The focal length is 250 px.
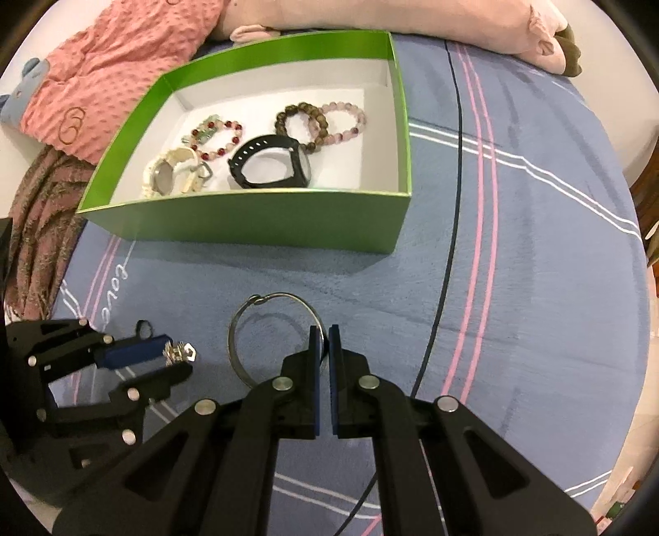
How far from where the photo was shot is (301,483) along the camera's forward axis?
0.132 meters

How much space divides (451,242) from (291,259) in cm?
11.8

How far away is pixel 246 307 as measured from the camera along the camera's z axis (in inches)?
6.76

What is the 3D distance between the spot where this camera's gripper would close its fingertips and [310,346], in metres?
0.030

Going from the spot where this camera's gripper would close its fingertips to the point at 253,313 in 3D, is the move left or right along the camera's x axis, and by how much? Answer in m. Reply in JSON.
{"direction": "left", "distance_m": 0.052}

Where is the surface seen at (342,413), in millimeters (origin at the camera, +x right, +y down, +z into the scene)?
(5, 44, 69)

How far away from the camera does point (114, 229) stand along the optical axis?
181 millimetres

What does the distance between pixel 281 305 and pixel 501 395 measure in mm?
173

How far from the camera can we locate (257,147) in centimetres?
20.1

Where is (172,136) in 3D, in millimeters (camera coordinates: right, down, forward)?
(-196, -171, 249)

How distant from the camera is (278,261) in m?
0.182

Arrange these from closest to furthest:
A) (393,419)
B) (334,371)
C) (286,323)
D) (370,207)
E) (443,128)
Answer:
(393,419) → (334,371) → (370,207) → (286,323) → (443,128)

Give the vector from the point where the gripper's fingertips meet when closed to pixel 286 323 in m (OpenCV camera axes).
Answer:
(-0.028, 0.000, 0.039)

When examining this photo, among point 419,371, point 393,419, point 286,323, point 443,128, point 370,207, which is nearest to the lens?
point 393,419

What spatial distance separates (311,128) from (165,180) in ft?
0.492

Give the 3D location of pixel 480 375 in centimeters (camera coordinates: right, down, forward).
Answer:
(10.6, 7.2, 13.9)

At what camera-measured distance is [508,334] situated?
14.3 cm

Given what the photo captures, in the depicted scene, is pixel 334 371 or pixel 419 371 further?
pixel 419 371

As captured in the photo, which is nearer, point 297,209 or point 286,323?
point 297,209

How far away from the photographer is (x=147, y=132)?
8.31 inches

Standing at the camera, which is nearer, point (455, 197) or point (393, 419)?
point (393, 419)

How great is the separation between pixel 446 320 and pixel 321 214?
0.352 ft

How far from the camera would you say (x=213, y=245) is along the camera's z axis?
0.193 meters

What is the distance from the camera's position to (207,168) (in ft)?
0.659

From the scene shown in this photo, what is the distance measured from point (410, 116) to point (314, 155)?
10.7cm

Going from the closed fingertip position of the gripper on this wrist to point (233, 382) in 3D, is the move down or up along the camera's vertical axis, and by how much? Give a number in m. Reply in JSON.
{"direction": "down", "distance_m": 0.044}

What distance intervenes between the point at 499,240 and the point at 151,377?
0.845 feet
